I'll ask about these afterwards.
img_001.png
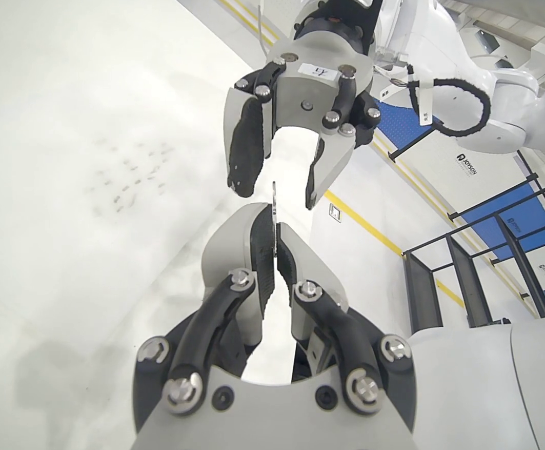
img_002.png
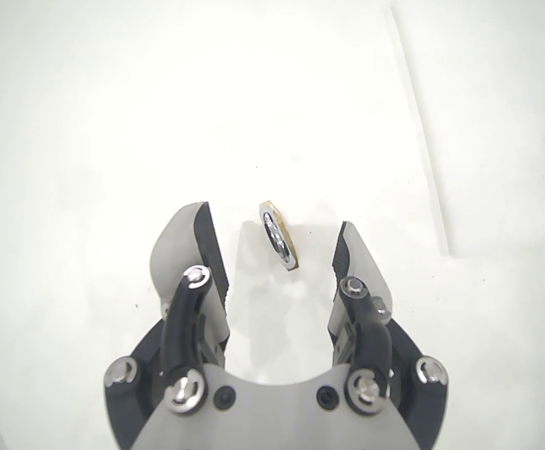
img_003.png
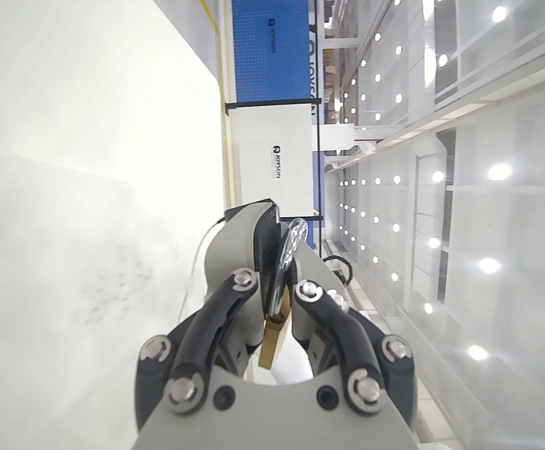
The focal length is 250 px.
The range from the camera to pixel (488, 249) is 228.6 inches.
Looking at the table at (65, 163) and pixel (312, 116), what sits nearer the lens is the table at (65, 163).
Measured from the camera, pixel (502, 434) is 200.0 inches away.
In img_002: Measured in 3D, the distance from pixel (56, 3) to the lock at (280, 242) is 11.0 inches.
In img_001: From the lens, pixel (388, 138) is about 121.0 inches away.
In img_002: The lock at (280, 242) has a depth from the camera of 6.1 inches.
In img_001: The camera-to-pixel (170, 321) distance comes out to 8.5 inches.
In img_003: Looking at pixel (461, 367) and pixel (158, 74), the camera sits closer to pixel (158, 74).
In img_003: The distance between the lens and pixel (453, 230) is 266.3 inches.
